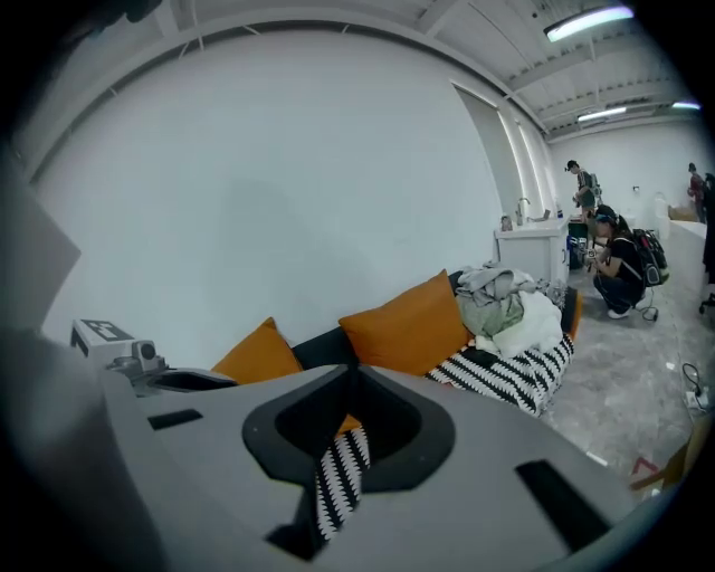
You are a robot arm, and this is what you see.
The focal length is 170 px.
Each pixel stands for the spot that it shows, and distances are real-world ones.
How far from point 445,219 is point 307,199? approximately 31.0 inches
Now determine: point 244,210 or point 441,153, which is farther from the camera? point 441,153
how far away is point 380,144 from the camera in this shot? approximately 29.5 inches
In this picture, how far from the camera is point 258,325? approximately 26.1 inches
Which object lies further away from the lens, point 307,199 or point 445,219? point 445,219
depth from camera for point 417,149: approximately 32.3 inches
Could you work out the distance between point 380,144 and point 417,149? approximately 9.9 inches
